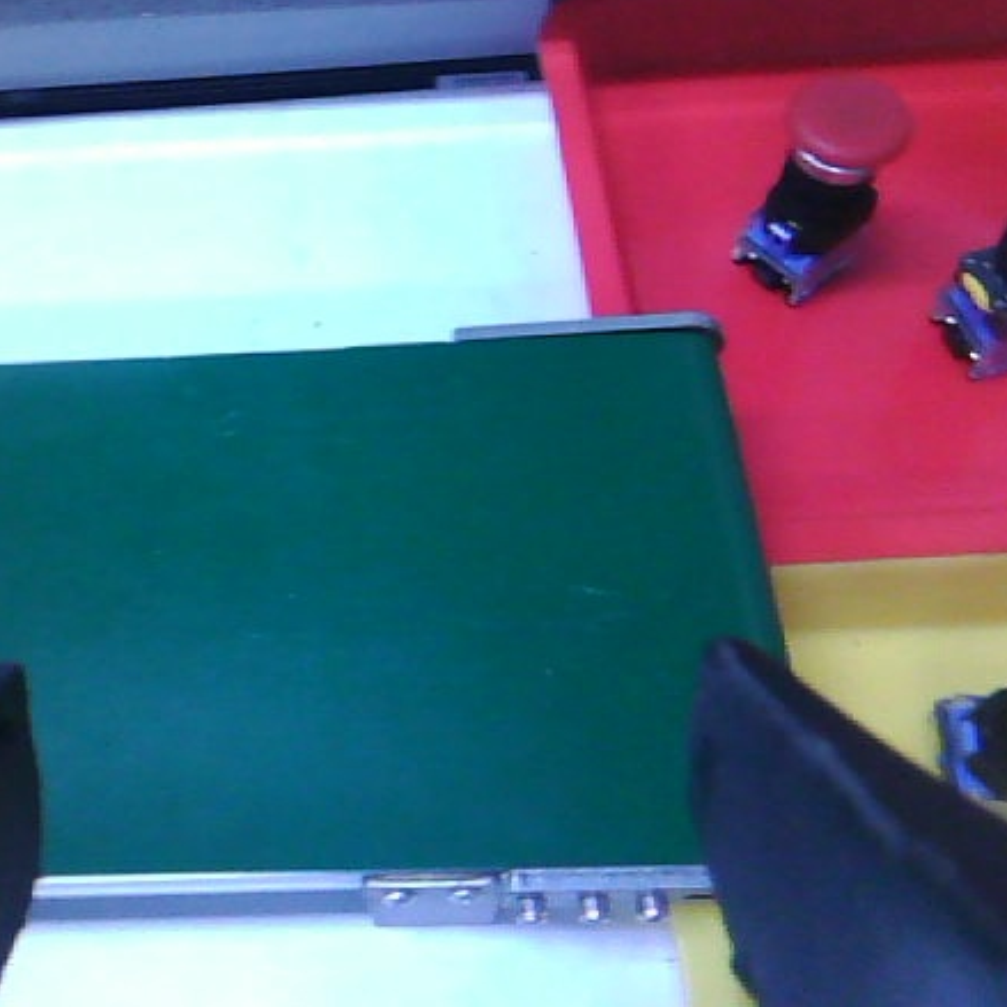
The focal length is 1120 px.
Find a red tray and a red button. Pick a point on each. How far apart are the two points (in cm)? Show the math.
Red tray: at (879, 455), depth ≈ 37.7 cm
Red button: at (845, 118), depth ≈ 35.3 cm
Difference across the image ≈ 10.8 cm
Depth difference = 37.7 - 35.3 = 2.4 cm
Distance = √(difference across the image² + depth difference²) = √(10.8² + 2.4²) = 11.1 cm
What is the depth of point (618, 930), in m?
0.31
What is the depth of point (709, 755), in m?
0.11
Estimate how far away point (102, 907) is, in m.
0.29
